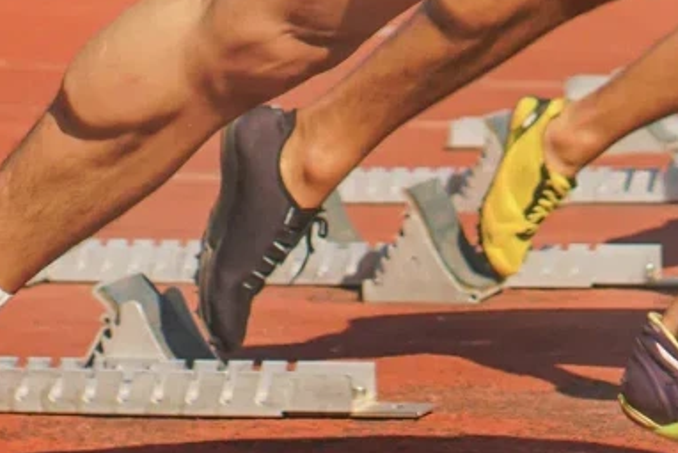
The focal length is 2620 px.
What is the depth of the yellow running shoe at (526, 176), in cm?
558.6
